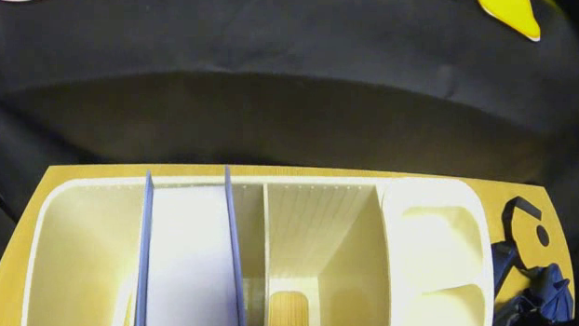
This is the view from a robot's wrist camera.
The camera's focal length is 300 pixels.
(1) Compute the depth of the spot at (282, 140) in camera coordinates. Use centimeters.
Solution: 42.0 cm
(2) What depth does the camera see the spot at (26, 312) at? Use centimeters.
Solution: 11.0 cm
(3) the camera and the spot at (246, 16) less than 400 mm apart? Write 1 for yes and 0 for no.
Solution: 1
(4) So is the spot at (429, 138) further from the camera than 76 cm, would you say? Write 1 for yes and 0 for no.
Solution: 0
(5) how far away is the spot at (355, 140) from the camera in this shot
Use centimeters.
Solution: 42.5 cm
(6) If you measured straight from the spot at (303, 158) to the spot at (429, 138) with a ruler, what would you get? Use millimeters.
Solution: 207 mm
